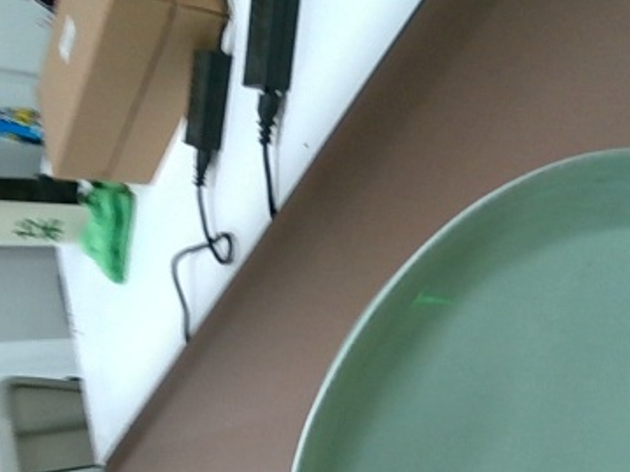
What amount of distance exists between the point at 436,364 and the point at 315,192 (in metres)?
0.455

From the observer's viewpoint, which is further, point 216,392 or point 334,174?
point 216,392

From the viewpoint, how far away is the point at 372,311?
6.07 inches

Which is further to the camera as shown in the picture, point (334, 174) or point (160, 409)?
point (160, 409)

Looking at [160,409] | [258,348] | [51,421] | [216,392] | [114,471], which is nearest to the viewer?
[258,348]

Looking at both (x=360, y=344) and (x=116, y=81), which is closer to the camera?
(x=360, y=344)

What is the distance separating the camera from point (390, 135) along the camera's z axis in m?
0.527

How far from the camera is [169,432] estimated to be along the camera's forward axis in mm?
873

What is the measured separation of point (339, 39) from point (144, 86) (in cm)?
29.6

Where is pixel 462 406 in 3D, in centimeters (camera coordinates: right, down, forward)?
(3.6, 4.2, 16.4)

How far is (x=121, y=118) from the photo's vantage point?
82.9 cm

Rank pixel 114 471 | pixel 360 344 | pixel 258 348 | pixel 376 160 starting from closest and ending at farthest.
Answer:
pixel 360 344
pixel 376 160
pixel 258 348
pixel 114 471

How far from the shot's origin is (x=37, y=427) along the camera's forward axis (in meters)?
1.265

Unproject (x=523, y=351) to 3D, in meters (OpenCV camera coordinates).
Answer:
(0.051, 0.029, 0.164)

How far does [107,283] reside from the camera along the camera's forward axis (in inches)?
43.15

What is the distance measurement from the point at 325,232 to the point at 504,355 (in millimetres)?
434

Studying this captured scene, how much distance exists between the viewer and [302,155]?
0.636 meters

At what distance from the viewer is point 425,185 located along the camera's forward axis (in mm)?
492

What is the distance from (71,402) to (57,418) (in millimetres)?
50

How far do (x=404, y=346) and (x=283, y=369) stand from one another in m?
0.498

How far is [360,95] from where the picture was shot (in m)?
0.559

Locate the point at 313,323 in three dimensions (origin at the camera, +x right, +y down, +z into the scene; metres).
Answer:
(-0.001, 0.079, 0.606)

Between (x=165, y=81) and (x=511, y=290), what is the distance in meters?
0.704
